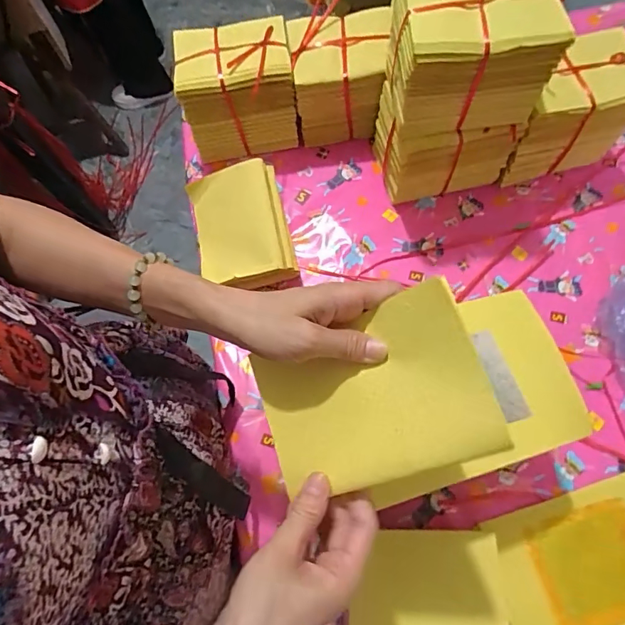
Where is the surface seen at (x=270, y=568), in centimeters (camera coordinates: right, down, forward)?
(-2.6, 16.0, 28.9)

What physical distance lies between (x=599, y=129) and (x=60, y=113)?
1.611m

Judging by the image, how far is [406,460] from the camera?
30.6 cm

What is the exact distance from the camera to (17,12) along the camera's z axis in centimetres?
120.1

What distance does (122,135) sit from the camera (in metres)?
1.667

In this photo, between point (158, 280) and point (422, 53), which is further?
point (422, 53)

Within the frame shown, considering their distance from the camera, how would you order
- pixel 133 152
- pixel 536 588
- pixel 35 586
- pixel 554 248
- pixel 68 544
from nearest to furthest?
pixel 35 586, pixel 68 544, pixel 536 588, pixel 554 248, pixel 133 152

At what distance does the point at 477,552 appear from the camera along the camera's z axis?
0.499 m

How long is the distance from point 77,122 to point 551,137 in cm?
154.7

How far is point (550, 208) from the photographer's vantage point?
699mm

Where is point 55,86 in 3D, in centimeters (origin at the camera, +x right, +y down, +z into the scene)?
(-85.7, -75.2, 153.6)

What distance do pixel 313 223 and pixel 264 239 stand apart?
113mm

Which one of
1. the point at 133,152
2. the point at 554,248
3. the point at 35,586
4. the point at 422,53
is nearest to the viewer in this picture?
the point at 35,586

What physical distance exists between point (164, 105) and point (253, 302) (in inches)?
65.51

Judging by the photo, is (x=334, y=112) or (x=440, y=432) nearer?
(x=440, y=432)

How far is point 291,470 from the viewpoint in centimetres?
33.6

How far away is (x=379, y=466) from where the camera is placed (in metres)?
0.314

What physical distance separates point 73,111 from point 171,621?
1660mm

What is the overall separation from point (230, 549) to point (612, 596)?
17.21 inches

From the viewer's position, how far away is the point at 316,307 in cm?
30.9

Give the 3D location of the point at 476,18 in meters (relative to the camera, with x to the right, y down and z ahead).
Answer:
(0.167, -0.299, 0.470)

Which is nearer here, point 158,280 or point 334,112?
point 158,280

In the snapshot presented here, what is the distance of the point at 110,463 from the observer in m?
0.296
